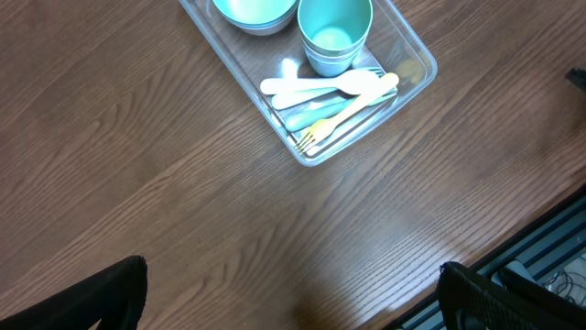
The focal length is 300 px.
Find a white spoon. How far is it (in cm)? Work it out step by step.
Pixel: (357, 81)
Edge pixels: (261, 82), (377, 82)
Size in the image = 377 - 261 = 116 px
Physical size ≈ 15.8 cm
Depth = focal length * physical size / size in the image = 300 * 15.8 / 116 = 40.9 cm
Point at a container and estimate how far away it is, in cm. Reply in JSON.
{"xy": [259, 58], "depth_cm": 42.8}
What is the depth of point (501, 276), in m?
0.384
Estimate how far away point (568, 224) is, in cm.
38.7
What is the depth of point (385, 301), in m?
0.416
